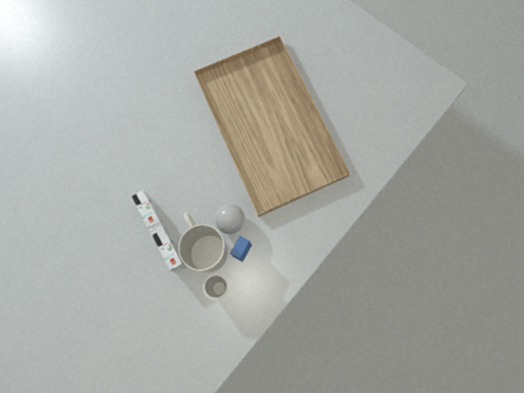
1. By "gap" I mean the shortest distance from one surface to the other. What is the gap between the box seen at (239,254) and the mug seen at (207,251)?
0.7 centimetres.
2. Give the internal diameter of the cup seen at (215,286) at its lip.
3.8 centimetres.
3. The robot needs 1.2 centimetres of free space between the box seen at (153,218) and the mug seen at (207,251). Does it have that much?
No.
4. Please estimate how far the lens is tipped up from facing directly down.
14°.
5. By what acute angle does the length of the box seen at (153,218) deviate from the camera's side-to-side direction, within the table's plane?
60°.
